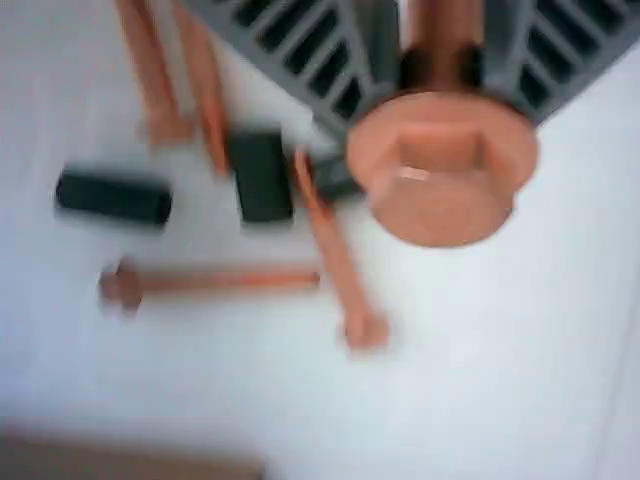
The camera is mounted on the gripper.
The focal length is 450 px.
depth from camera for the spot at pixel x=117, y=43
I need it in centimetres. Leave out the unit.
34.5
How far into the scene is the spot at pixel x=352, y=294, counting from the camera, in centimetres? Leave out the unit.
31.5
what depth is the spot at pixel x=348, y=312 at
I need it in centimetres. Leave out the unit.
31.4
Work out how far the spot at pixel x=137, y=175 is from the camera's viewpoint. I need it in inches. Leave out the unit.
12.8
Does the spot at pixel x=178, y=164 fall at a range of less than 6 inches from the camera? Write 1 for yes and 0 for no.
0
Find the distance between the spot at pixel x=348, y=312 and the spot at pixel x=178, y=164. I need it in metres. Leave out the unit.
0.162
